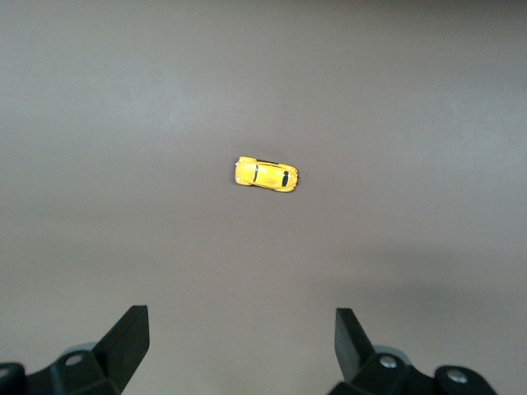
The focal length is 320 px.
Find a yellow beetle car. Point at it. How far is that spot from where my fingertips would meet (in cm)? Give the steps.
Where the fingertips would meet: at (244, 314), depth ≈ 16.4 cm
Yellow beetle car: at (275, 176), depth ≈ 52.7 cm
Forward = object depth − fingertip depth = 52.7 − 16.4 = 36.3 cm
Right of the fingertips ≈ 2.7 cm
Down from the fingertips ≈ -9.6 cm
Straight-line distance = √(forward² + right² + down²) = √(36.3² + 2.7² + (-9.6)²) = 37.6 cm
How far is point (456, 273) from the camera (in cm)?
55.3
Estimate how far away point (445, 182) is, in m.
0.539
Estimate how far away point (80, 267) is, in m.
0.610
